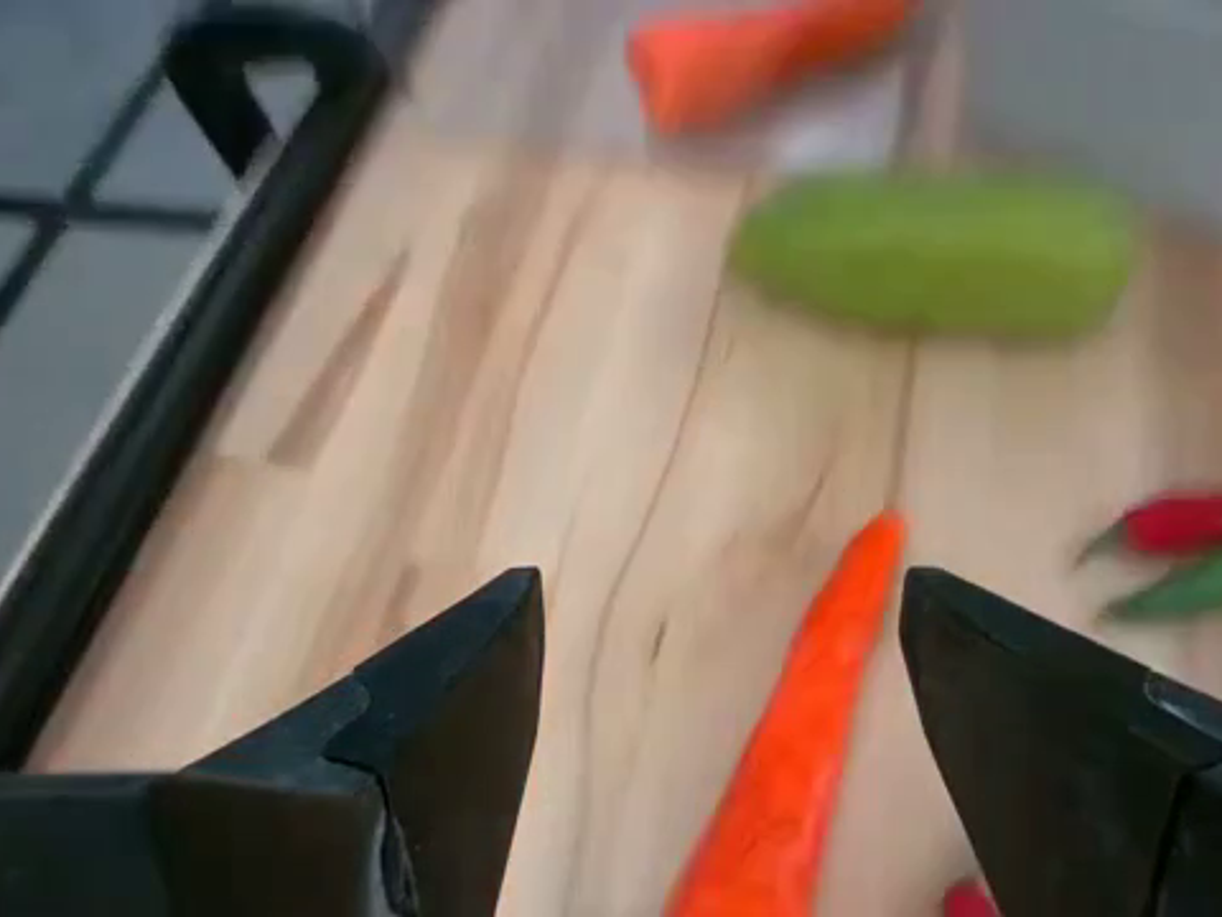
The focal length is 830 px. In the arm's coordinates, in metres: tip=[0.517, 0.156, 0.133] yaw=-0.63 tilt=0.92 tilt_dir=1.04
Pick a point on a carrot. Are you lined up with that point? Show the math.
Carrot: at (805, 727)
Where the gripper would land if lowered vertically: (747, 776)
Offset right in the picture: about 0.015 m
Offset up in the picture: about 0.012 m
Picture right, in the arm's axes = (cos(yaw), sin(yaw)) = (cos(-0.63), sin(-0.63)) = (0.808, -0.589)
Picture up, in the arm's axes = (-sin(yaw), cos(yaw)) = (0.589, 0.808)
Move = offset right * picture right + offset up * picture up = 0.015 * (0.808, -0.589) + 0.012 * (0.589, 0.808) = (0.019, 0.001) m
New position = tip + move = (0.517, 0.156) + (0.019, 0.001) = (0.536, 0.157) m
Length of the move = sqrt(0.019^2 + 0.001^2) = 0.019 m
Lined up (within 0.02 m)? 0.019 < 0.02, so yes
